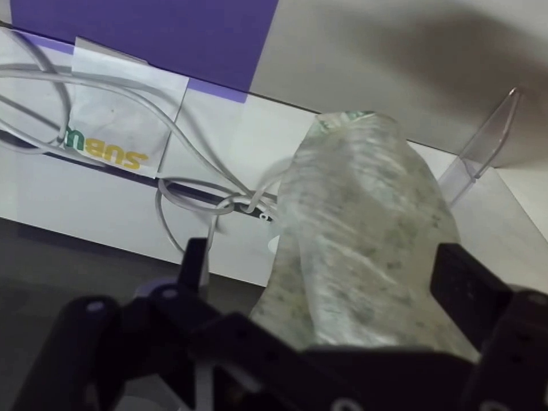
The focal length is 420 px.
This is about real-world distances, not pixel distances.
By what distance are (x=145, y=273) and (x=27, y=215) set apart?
7.90 inches

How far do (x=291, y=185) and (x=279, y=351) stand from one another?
7.96 inches

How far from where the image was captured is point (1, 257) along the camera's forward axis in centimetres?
61.0

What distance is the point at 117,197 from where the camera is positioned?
59.1 centimetres

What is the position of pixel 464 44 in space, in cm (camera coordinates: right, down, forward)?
(19.9, -17.0, 45.7)

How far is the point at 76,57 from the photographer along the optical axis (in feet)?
1.477

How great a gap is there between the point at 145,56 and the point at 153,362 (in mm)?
416

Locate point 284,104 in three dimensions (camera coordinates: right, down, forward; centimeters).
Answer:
(1.2, -12.1, 50.1)

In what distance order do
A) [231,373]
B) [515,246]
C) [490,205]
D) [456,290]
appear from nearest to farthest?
[231,373]
[456,290]
[515,246]
[490,205]

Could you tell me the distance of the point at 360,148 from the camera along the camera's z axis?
0.280 meters

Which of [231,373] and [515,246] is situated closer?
[231,373]

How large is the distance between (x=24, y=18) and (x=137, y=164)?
203mm

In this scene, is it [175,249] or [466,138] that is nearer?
[466,138]

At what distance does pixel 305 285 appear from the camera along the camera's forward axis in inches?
9.64

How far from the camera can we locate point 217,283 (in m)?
0.723

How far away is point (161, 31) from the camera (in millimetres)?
438

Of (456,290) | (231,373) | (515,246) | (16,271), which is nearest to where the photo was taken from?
(231,373)

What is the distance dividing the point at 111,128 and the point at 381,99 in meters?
0.327

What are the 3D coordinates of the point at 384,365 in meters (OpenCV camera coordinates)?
(0.024, 0.035, 0.093)

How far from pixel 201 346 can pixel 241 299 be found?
0.653m

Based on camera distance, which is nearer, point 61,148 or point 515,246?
point 515,246

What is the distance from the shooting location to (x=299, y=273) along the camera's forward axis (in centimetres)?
25.8

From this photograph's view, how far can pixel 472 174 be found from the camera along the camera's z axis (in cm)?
53.2
